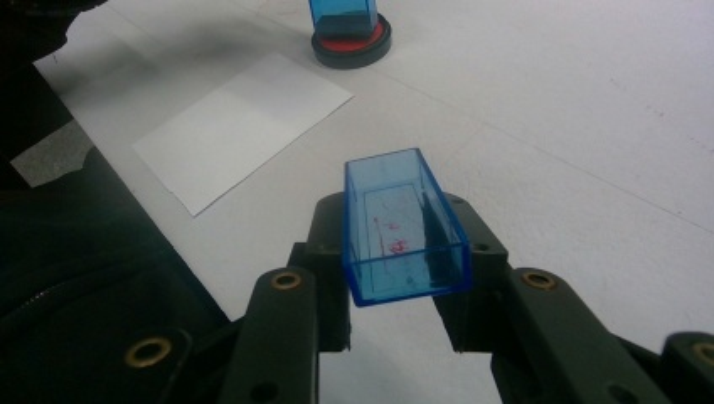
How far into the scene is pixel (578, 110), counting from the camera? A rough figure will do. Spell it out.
Twenty-four centimetres.
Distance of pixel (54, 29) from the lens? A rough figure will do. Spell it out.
Thirty centimetres.
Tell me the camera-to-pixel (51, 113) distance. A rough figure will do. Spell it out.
One hundred fourteen centimetres.
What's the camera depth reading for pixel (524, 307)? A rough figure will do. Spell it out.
Six centimetres.
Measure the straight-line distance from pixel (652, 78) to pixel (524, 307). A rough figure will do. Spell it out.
Twenty-seven centimetres.
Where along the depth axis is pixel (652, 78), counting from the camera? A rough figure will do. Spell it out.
Twenty-five centimetres.
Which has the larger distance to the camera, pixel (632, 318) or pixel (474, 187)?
Pixel (474, 187).
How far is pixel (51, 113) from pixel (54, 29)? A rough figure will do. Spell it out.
One hundred eleven centimetres.
